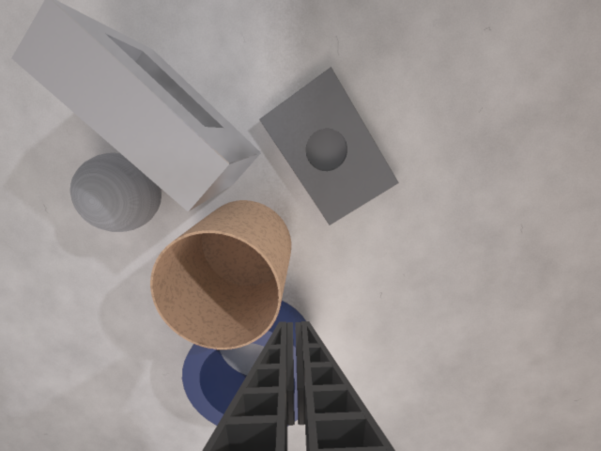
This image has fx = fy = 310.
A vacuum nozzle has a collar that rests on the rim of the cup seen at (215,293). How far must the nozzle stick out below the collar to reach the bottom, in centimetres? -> 8
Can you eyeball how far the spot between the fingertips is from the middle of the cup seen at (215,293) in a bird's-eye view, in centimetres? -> 5
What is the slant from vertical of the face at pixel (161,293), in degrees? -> 0
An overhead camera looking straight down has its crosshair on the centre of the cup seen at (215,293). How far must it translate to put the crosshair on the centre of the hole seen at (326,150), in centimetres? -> 10
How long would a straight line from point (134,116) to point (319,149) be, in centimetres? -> 13
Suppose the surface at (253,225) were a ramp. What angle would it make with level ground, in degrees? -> 90
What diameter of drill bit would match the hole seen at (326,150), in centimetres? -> 3
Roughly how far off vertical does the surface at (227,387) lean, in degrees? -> 0
